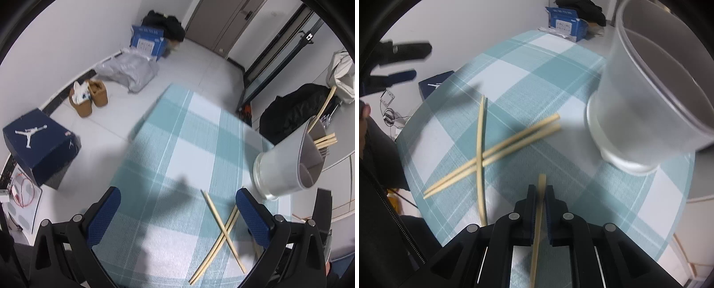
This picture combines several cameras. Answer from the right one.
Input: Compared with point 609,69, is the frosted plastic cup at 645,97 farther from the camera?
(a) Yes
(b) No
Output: (b) No
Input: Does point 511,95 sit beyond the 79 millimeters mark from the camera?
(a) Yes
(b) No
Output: (a) Yes
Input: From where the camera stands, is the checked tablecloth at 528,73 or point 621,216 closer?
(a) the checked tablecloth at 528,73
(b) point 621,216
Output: (b) point 621,216
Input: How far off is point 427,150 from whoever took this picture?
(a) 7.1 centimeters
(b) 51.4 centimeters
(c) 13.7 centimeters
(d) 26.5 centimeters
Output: (c) 13.7 centimeters
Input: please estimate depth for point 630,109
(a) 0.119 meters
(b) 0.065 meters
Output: (b) 0.065 meters
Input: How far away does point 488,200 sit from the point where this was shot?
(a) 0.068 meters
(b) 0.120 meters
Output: (b) 0.120 meters
